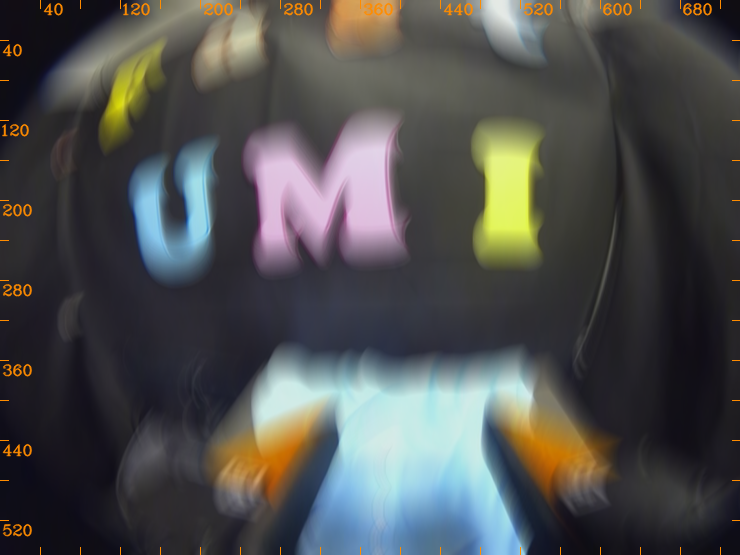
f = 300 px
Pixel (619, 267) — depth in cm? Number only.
55.2
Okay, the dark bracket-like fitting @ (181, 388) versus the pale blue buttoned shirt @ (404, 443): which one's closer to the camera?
pale blue buttoned shirt
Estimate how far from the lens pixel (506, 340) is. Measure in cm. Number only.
68.2
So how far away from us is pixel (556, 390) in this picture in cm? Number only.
27.4
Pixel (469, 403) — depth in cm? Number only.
26.5
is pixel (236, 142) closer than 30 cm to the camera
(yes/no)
No.
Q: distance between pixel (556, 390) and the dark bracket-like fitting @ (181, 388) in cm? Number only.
55.6
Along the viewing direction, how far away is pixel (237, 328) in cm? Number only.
74.3
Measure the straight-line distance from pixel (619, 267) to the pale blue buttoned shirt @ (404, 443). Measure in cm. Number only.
69.7
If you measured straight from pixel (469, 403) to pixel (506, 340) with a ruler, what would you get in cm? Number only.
48.4
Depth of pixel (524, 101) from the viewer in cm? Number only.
50.1
